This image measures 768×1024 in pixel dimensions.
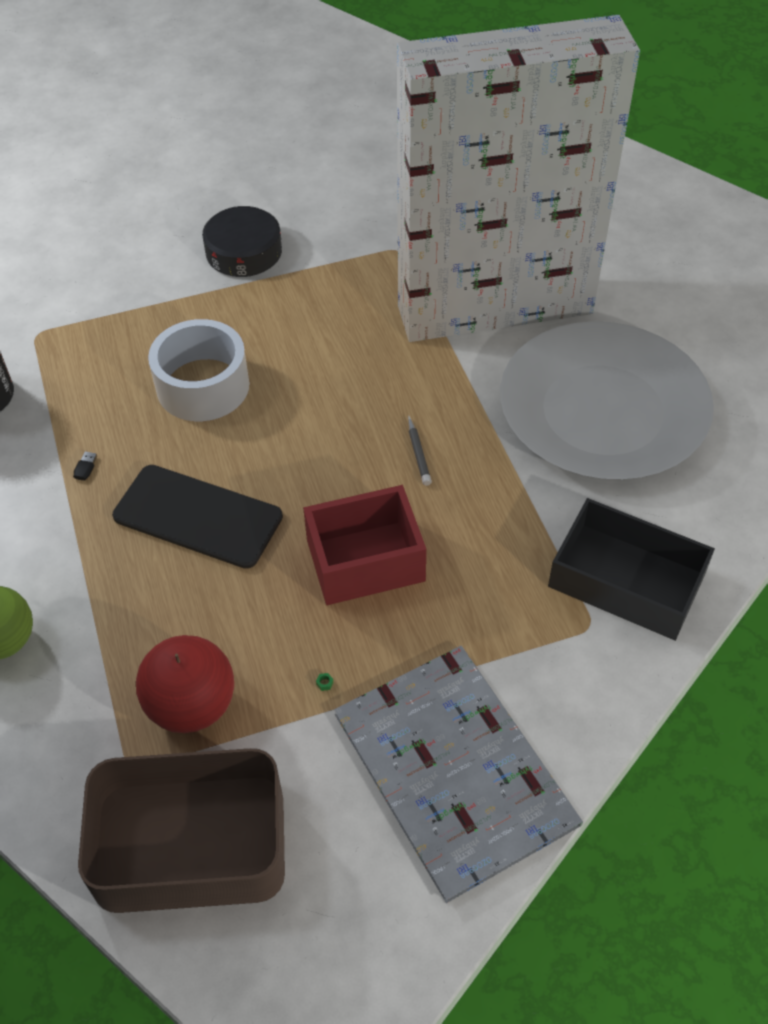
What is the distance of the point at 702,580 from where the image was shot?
3.384 ft

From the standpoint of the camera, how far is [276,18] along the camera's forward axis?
5.199 feet

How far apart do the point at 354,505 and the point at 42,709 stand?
314 mm

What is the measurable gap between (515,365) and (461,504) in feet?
0.56

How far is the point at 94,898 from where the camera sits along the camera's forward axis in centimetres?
86.1

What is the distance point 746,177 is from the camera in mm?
2586

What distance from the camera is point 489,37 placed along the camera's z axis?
39.56 inches

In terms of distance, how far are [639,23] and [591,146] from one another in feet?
7.04

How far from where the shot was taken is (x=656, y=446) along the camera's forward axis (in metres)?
1.12

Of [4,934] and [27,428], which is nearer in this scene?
[27,428]

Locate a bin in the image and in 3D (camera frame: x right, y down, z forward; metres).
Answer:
(183, 830), at (-0.155, 0.246, 0.903)

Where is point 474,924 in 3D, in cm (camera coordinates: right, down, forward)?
(6.7, 30.3, 86.0)

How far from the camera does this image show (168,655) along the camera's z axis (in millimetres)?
917

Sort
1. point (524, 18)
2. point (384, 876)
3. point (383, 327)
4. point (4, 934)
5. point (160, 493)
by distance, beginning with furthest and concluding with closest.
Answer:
point (524, 18) > point (4, 934) > point (383, 327) > point (160, 493) > point (384, 876)

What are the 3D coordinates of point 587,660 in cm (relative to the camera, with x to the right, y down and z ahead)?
(17.2, 12.6, 99.1)

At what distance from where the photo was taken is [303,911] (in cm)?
86.8

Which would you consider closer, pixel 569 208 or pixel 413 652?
pixel 413 652

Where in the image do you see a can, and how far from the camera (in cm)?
(242, 241), 126.2 cm

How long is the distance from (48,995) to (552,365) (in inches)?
42.69
